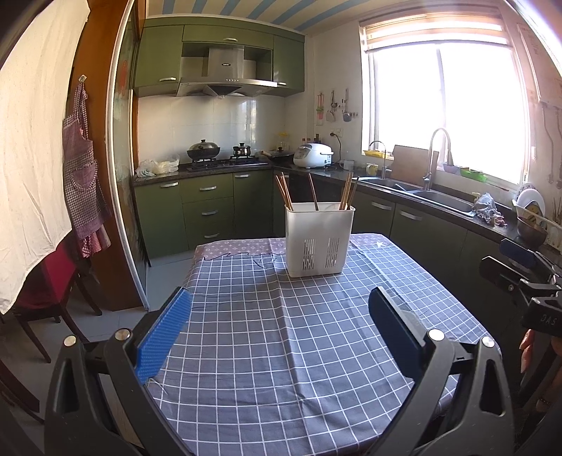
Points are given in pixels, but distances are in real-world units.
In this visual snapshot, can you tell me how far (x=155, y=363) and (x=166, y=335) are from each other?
1.6 centimetres

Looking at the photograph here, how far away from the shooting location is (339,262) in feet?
1.57

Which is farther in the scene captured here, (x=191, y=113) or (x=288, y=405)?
(x=191, y=113)

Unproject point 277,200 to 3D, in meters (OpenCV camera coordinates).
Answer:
(-0.020, -0.283, 2.051)

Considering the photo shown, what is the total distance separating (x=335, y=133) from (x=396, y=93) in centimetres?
73.5

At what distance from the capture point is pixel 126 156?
1336 millimetres

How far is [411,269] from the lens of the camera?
49.0 centimetres

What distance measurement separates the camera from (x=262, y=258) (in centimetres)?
55.8

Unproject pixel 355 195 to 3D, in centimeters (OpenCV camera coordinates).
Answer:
(44.5, -19.9, 119.3)

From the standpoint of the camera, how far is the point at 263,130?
2359 mm

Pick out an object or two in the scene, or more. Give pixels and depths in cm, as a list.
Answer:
- white holder [319, 239]: 44.5 cm

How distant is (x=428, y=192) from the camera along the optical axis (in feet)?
3.60

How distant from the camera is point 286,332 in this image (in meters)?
0.33

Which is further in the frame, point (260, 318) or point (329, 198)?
point (329, 198)

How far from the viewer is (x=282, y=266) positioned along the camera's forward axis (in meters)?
0.52

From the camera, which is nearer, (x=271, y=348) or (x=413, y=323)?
(x=413, y=323)

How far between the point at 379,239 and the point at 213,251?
532 mm

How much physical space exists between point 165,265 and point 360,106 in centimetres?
226.1
